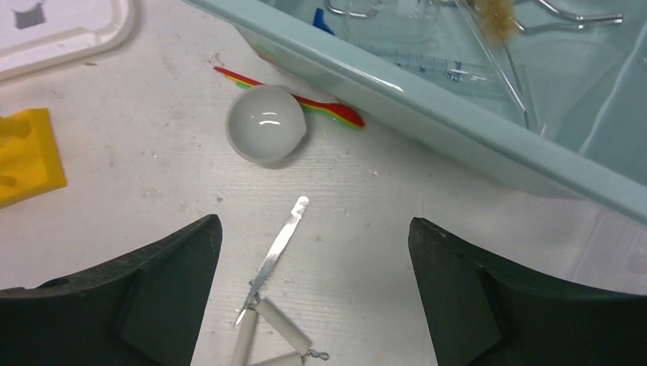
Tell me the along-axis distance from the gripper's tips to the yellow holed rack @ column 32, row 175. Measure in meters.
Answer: About 0.113 m, forward only.
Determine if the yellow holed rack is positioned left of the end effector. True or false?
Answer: True.
